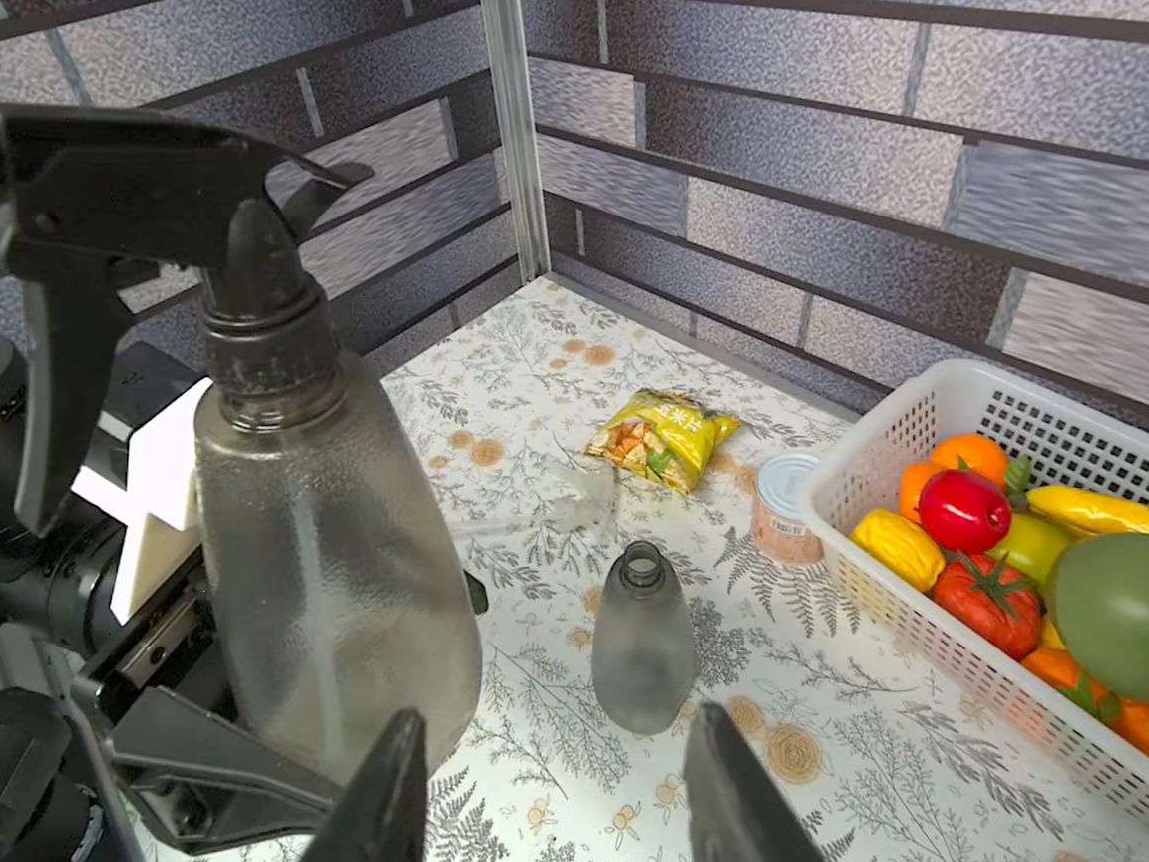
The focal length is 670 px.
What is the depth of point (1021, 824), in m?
0.450
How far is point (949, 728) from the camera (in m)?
0.499
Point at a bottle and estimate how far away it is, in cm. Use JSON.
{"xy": [643, 625], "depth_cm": 45.2}
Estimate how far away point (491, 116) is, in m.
0.933
